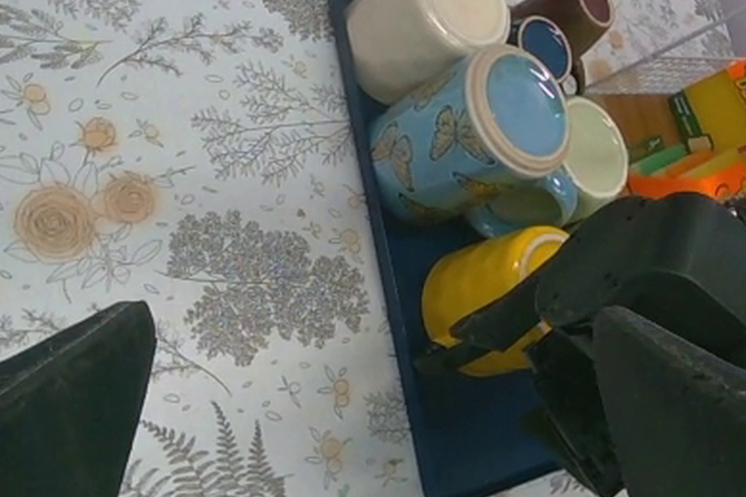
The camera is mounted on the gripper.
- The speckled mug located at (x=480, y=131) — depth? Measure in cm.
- 41.9 centimetres
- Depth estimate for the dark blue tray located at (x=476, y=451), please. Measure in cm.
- 49.5 centimetres
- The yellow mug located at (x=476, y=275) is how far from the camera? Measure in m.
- 0.466 metres
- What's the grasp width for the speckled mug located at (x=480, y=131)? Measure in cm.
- 7.9 centimetres
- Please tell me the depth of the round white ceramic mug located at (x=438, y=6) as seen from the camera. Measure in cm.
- 46.0 centimetres
